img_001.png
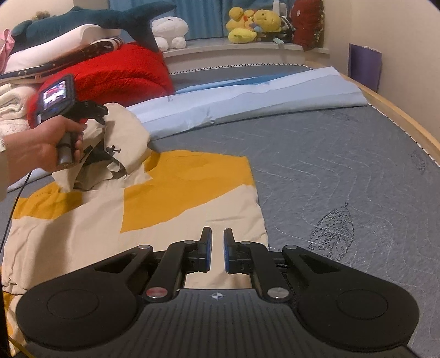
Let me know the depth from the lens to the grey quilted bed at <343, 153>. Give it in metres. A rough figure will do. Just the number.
0.42

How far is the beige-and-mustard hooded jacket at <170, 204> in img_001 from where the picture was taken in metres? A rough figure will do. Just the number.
0.35

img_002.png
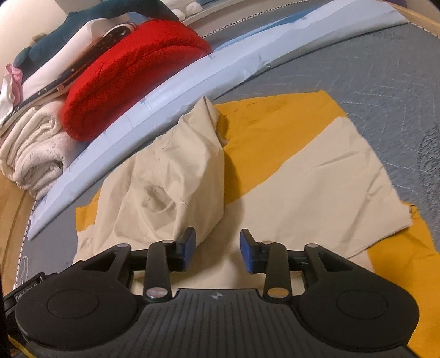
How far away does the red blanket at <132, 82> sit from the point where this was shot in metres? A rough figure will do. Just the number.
0.54

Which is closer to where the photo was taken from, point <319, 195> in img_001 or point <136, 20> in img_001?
point <319, 195> in img_001

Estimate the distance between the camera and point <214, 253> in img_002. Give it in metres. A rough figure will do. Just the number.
0.24

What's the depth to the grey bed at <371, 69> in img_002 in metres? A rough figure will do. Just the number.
0.29

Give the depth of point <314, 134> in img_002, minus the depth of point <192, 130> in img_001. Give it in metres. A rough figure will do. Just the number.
-0.28

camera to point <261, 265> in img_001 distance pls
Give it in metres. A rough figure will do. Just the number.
0.08

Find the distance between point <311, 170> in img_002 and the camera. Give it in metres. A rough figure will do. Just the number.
0.25

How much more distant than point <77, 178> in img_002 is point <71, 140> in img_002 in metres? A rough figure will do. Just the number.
0.10

